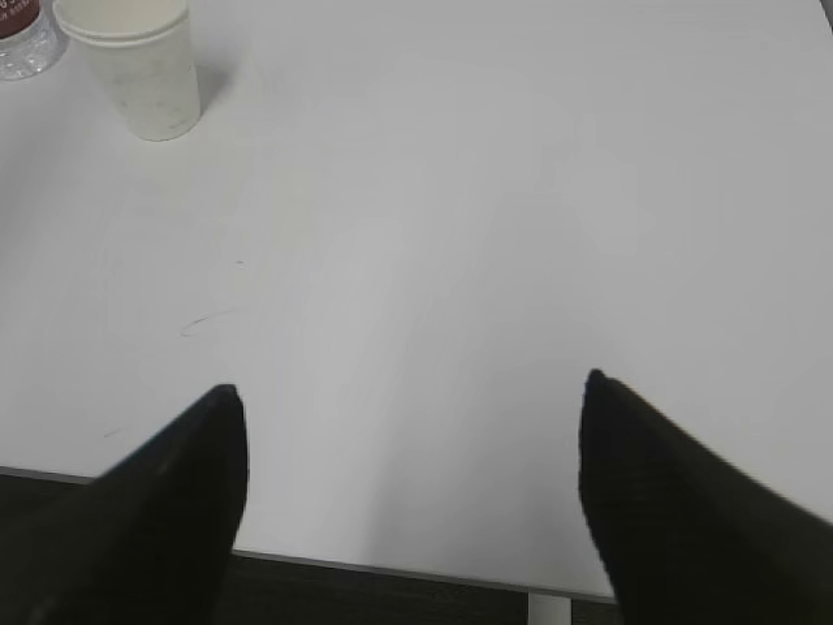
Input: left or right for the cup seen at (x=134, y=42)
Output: Left
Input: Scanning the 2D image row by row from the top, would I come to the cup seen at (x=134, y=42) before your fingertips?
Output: Yes
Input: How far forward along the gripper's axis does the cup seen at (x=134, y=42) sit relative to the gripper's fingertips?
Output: 0.321 meters
